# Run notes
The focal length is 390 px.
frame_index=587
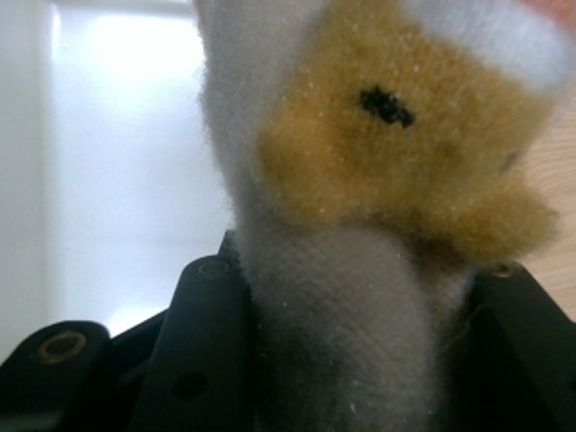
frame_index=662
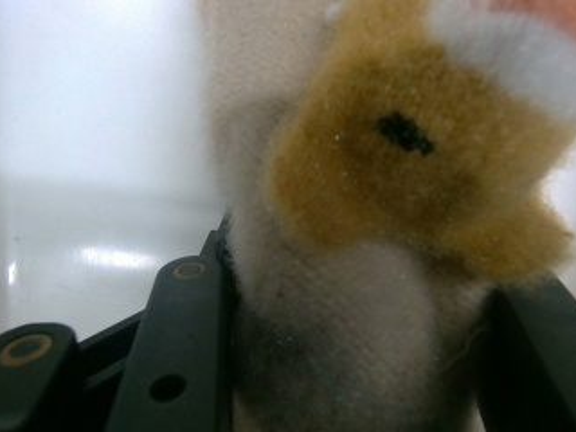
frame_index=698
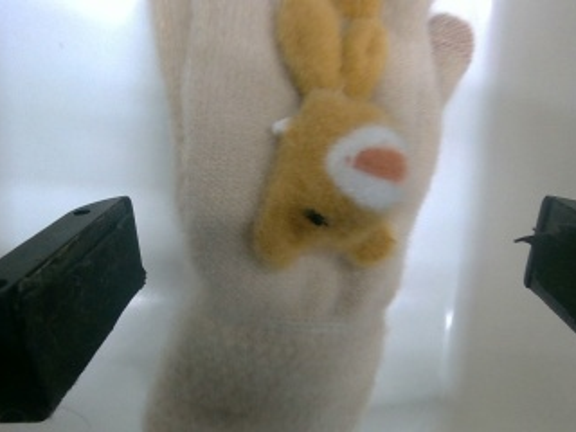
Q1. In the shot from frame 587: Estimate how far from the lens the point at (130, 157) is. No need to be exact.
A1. Close to 9 in.

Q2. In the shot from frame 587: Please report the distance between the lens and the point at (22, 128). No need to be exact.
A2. 9 in from the camera.

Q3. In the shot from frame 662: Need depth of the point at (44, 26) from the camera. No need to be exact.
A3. 4 in.

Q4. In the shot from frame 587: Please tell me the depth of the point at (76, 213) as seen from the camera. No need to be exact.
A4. It's about 9 in away.

